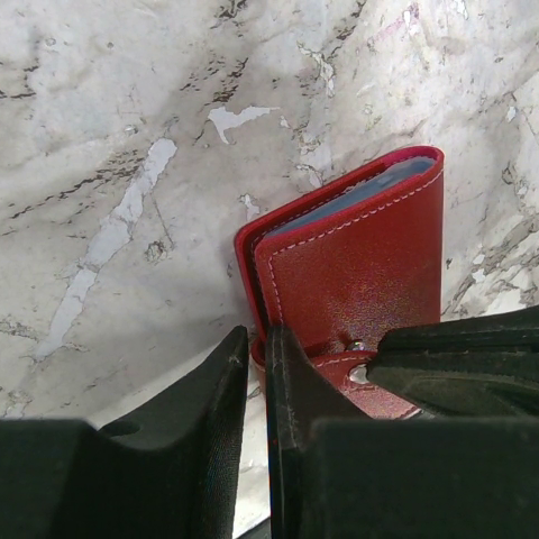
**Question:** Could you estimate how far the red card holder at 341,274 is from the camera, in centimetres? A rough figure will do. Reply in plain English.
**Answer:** The camera is separated from the red card holder at 341,274 by 15 centimetres.

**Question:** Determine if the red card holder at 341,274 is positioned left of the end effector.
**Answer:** no

